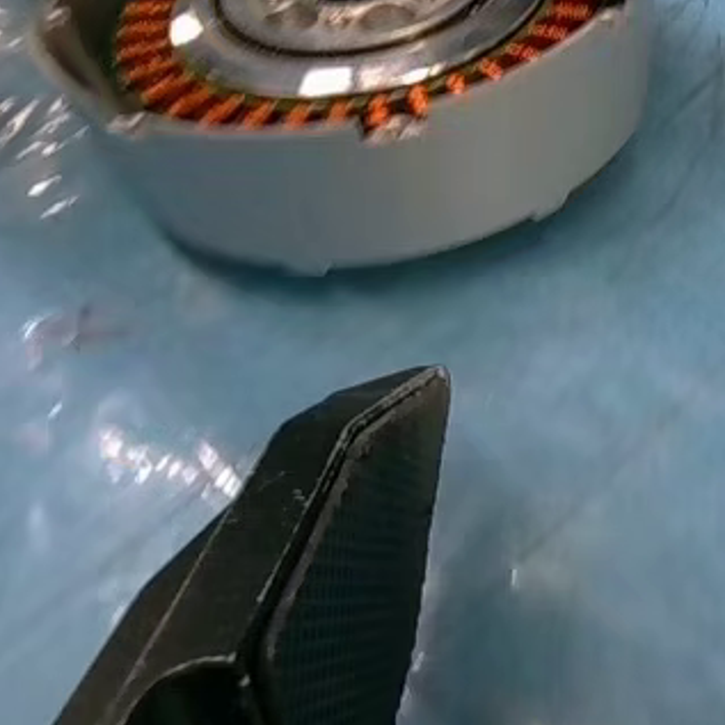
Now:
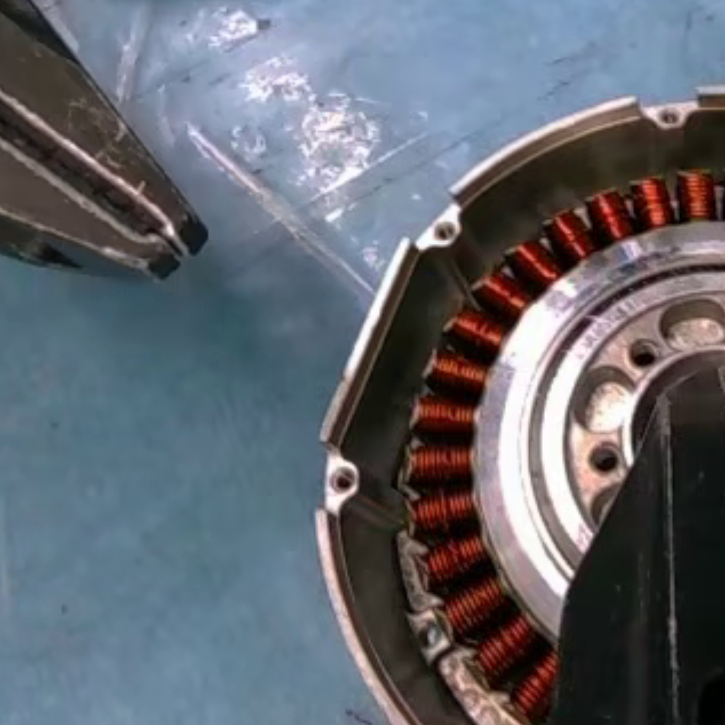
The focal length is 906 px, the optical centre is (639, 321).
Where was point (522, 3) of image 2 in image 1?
out of view
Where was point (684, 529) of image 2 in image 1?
on the gripper
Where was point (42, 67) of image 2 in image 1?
out of view
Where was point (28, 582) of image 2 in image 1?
out of view
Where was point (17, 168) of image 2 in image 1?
out of view
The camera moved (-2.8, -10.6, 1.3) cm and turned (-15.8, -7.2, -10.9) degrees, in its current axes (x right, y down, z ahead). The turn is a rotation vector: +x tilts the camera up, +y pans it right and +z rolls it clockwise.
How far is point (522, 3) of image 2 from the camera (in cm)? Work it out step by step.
Match in image 1: out of view, so can't triangulate
Estimated depth ≈ 17.0 cm
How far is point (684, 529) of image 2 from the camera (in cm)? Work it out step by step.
Match in image 1: it moves with the camera, so can't triangulate
Estimated depth ≈ 6.6 cm
